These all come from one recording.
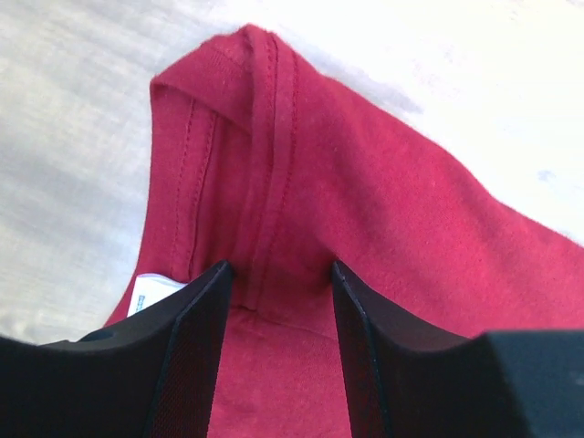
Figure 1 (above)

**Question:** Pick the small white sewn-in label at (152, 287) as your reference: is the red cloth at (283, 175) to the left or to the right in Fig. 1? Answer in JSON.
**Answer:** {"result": "right"}

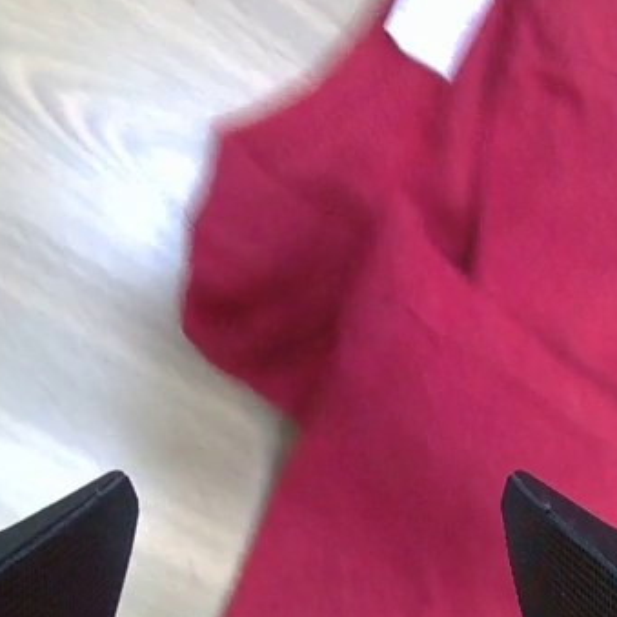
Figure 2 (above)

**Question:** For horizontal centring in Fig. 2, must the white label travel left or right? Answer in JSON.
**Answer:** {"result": "left"}

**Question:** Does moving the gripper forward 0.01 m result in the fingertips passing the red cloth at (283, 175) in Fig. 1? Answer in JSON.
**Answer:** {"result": false}

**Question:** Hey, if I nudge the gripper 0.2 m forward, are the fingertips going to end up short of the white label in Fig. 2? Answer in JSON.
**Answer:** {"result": false}

